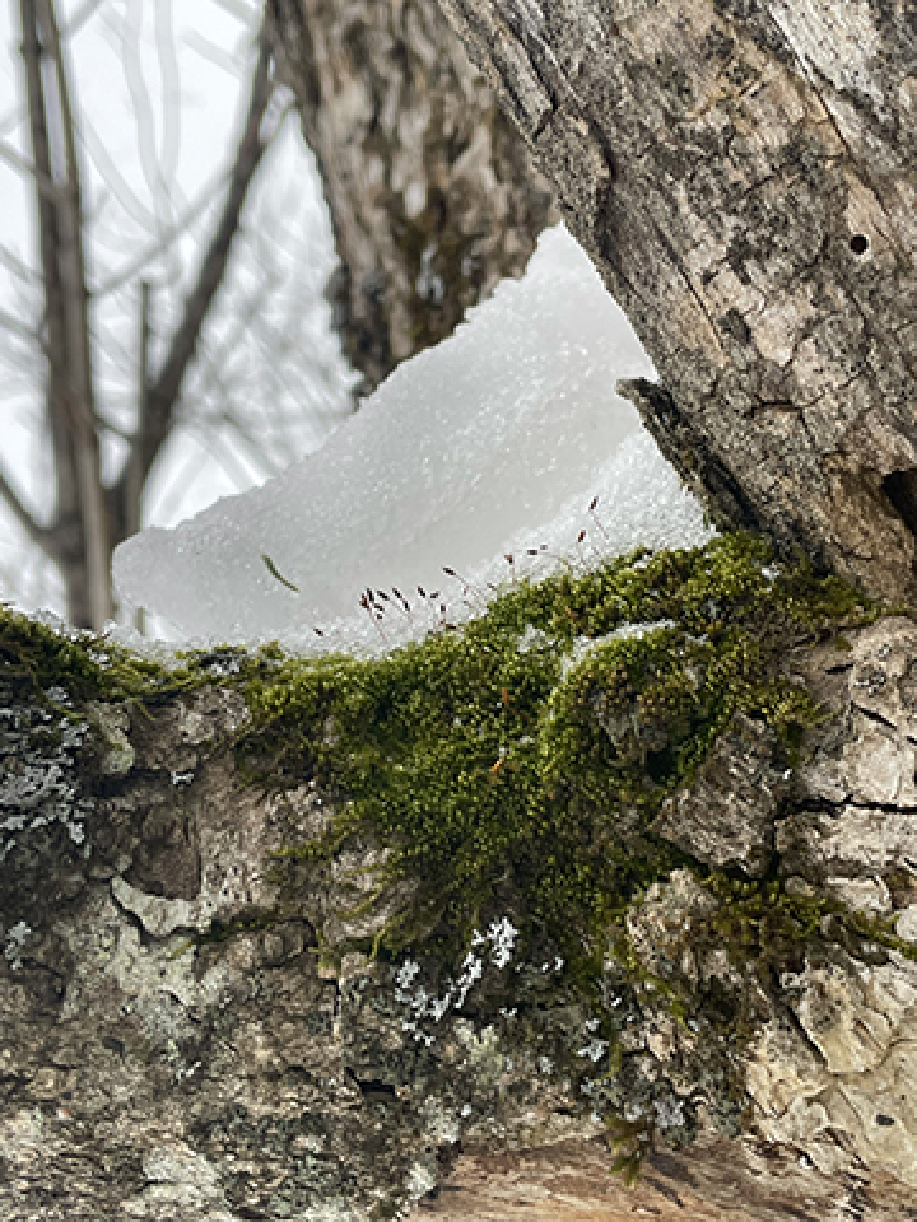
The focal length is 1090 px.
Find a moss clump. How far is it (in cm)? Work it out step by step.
Location: (546, 734)
Endpoints: (296, 851), (857, 596)
Apparent size = sqrt((857 - 296)^2 + (851 - 596)^2) = 616 px
Real size ≈ 10.7 cm
Distance = focal length * real size / apparent size = 1090 * 10.7 / 616 = 18.9 cm
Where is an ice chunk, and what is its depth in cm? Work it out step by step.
Location: (436, 479)
Endpoints: (166, 617), (650, 367)
Apparent size = sqrt((650 - 166)^2 + (617 - 367)^2) = 545 px
Real size ≈ 12.3 cm
Distance = focal length * real size / apparent size = 1090 * 12.3 / 545 = 24.6 cm
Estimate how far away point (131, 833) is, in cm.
19.5
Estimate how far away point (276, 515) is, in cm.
24.7
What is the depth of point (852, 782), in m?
0.17
